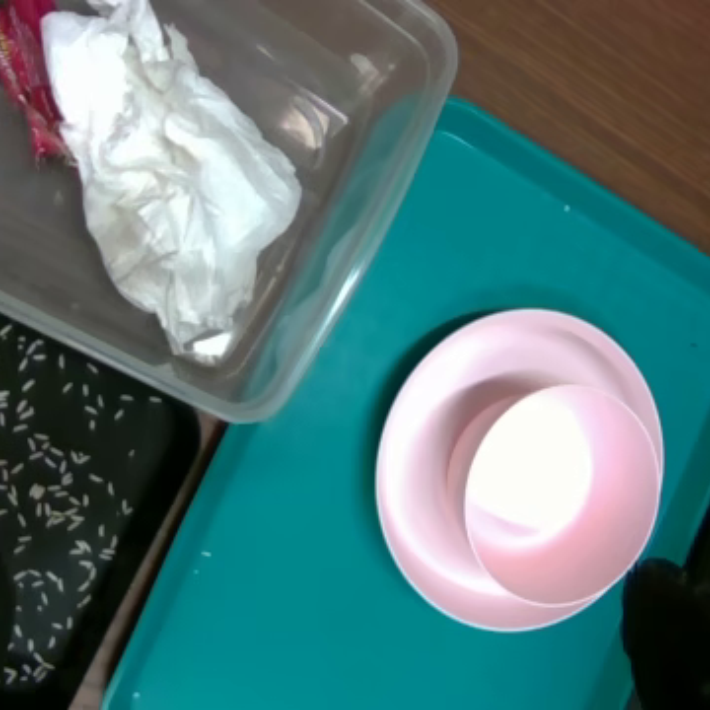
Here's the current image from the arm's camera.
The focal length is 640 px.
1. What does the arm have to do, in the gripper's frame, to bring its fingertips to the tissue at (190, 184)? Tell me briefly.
2.4 inches to the left, 0.5 inches up and 9.2 inches forward in the gripper frame.
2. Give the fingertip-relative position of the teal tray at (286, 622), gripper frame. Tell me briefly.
Travel 0.8 inches to the left, 8.6 inches down and 7.3 inches forward.
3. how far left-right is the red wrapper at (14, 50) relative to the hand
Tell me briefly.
5.2 inches to the left or so.
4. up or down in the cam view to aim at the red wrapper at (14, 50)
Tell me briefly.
Needs to go up.
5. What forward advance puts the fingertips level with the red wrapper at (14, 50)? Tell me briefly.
9.1 inches forward.
